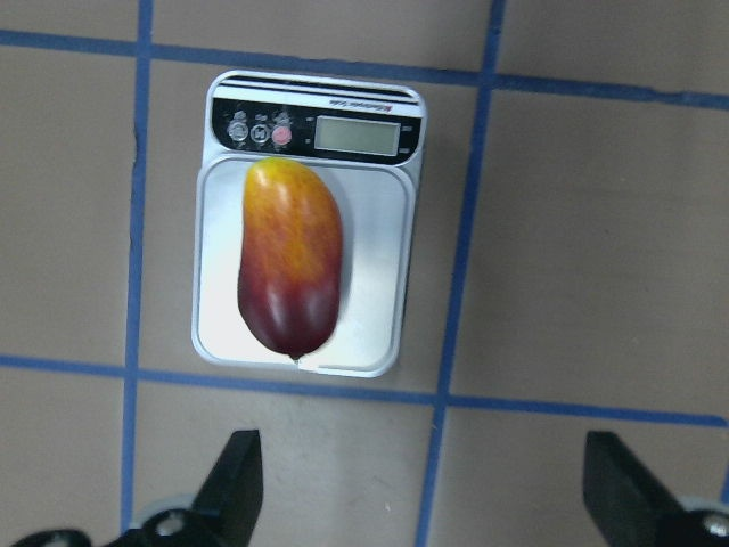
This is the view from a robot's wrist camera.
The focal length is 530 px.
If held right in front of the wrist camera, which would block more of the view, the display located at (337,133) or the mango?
the mango
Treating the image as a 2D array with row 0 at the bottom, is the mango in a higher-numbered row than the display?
no
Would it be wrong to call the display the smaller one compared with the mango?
no
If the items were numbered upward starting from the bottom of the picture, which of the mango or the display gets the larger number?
the display
